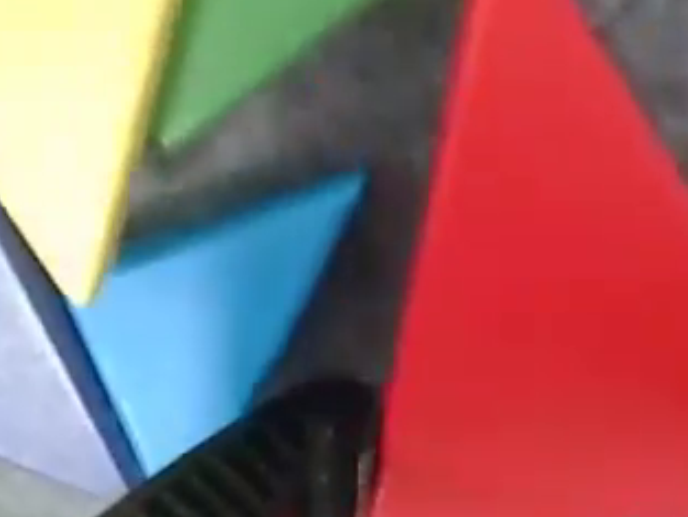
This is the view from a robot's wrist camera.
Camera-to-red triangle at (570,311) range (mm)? around 103 millimeters
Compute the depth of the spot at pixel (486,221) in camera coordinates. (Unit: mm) around 99 millimeters
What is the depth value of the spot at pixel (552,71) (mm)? around 92 millimeters
